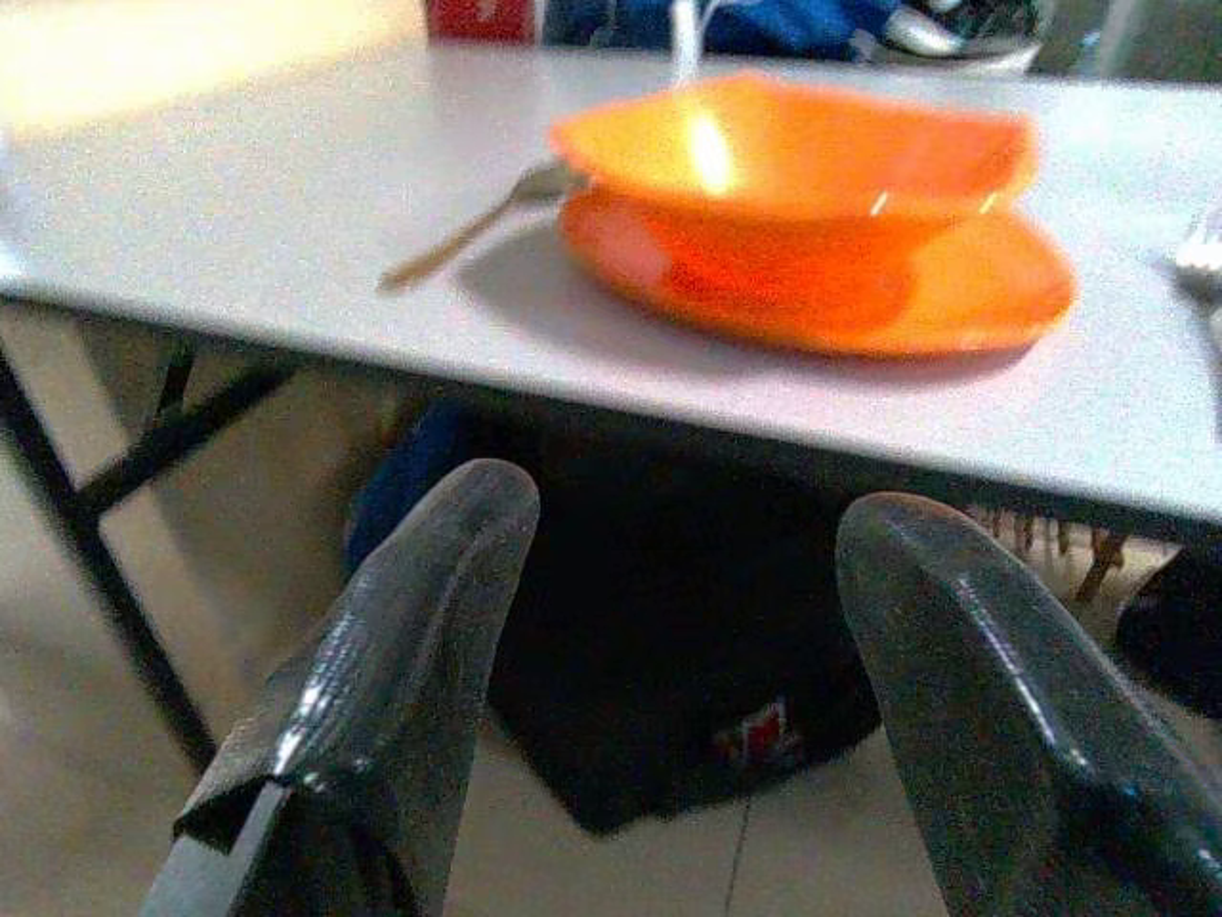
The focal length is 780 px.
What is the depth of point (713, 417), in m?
0.262
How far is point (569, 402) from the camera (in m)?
0.273
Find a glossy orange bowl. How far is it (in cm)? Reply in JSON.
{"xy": [749, 144], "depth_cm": 37.9}
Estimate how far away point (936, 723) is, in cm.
7.7
